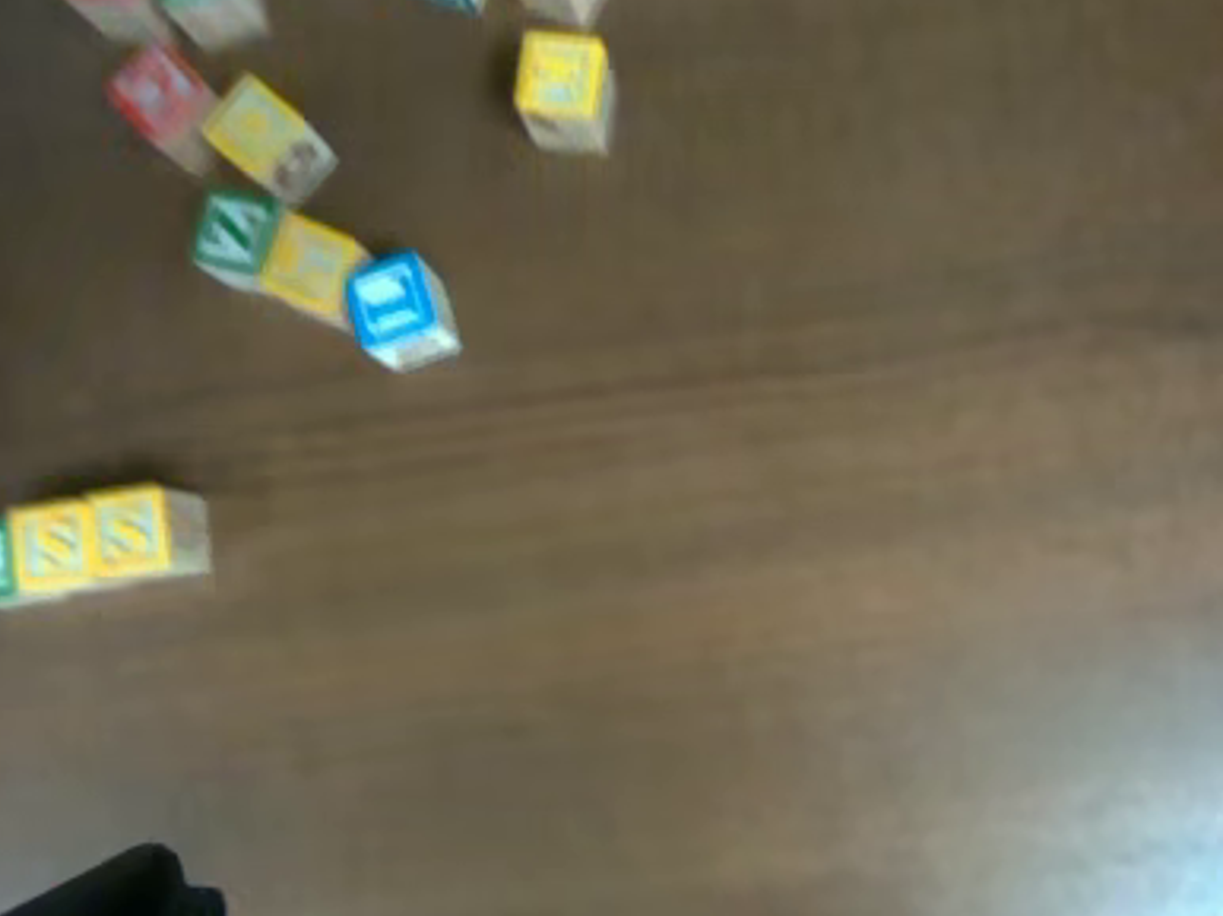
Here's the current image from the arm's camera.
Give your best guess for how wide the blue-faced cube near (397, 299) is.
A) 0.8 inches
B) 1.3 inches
B) 1.3 inches
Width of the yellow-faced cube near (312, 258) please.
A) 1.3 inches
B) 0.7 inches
A) 1.3 inches
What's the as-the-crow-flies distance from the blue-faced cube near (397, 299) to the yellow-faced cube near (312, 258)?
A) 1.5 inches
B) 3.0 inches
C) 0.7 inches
A) 1.5 inches
